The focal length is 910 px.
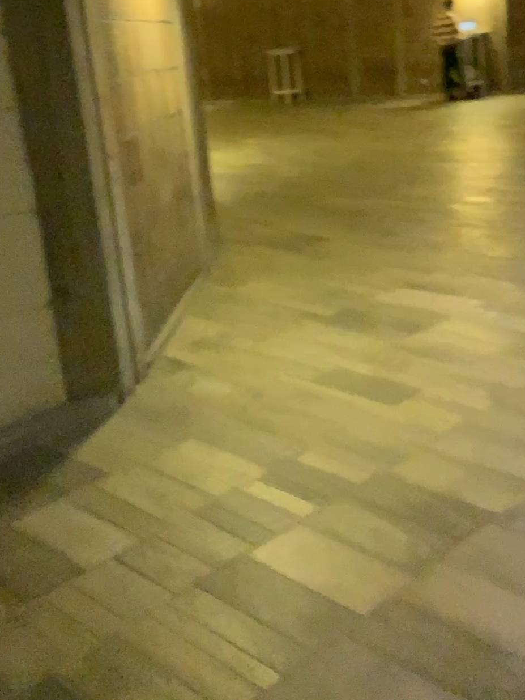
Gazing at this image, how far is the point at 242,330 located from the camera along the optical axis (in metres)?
4.69

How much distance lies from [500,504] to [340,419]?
2.84 ft

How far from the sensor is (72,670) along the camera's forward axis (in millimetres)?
2256

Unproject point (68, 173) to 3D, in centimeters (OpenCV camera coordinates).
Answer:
(-77, -70, 356)

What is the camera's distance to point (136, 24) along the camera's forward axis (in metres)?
4.14

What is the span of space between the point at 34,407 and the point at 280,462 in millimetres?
1128

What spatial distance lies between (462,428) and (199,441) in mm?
979

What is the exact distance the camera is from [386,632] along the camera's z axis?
2.29 meters

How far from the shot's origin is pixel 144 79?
171 inches

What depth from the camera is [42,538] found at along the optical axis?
2878 millimetres

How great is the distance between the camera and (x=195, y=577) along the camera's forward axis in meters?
2.59

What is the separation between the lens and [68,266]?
3.67m

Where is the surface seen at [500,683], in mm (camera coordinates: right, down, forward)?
(532, 740, 2082)

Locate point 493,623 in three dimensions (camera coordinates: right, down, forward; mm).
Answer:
(565, 670, 2282)

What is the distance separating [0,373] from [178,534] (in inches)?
47.3

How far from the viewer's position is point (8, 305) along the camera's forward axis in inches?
141
